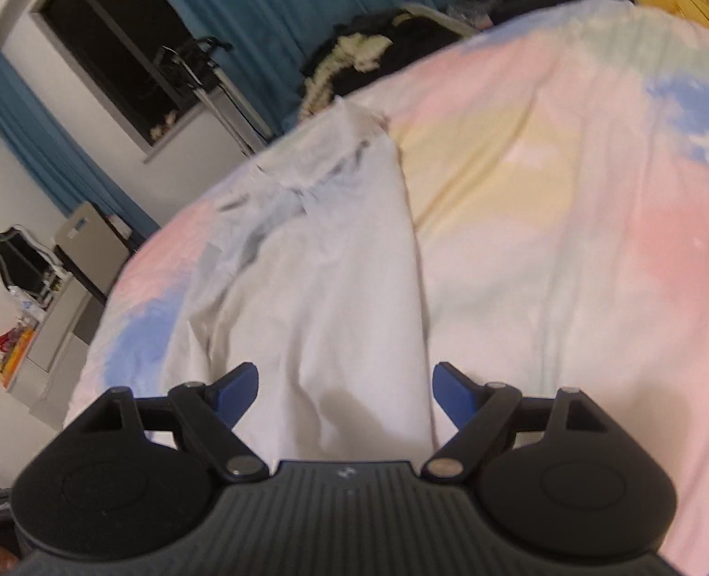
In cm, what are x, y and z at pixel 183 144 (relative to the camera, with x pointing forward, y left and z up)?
(157.9, 92.9, 78.5)

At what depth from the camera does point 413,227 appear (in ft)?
0.90

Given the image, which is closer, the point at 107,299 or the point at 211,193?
the point at 211,193

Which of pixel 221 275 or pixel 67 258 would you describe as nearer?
pixel 221 275

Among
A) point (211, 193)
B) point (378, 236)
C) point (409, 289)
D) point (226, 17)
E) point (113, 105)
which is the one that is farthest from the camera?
point (113, 105)

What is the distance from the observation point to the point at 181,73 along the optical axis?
1049 millimetres

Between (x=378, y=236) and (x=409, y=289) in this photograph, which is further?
(x=378, y=236)

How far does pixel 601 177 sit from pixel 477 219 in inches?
4.73

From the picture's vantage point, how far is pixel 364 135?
1.294 ft

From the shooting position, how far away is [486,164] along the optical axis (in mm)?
287

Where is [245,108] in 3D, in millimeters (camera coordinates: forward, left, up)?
(1190, 436, 725)

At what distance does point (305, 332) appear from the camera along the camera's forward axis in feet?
0.86

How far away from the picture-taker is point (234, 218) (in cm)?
50.3

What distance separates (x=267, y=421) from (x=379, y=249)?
0.16 metres

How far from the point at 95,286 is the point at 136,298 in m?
0.78

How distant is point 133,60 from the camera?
1276 mm

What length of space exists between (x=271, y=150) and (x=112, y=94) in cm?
162.3

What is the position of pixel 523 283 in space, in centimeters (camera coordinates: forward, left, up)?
(19.9, -10.8, 0.3)

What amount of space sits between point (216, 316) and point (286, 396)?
0.16 m

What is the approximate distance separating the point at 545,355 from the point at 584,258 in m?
0.08

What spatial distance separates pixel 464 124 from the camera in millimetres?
351

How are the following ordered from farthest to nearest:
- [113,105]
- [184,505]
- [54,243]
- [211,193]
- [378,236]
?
[113,105], [54,243], [211,193], [378,236], [184,505]

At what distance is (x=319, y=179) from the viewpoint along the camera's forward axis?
0.42 meters
